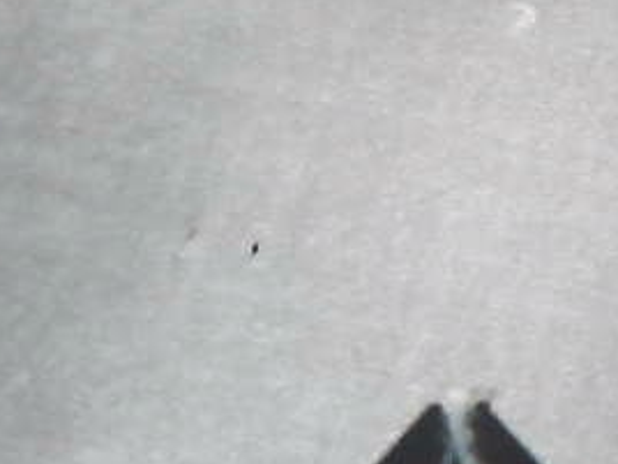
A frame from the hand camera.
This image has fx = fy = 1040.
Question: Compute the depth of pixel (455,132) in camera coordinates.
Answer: approximately 36.6 centimetres

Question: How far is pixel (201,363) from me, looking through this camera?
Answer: approximately 35.6 centimetres

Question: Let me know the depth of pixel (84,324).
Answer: approximately 37.1 centimetres

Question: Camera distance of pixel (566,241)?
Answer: approximately 34.1 centimetres

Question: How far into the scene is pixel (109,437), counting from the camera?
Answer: approximately 35.4 centimetres

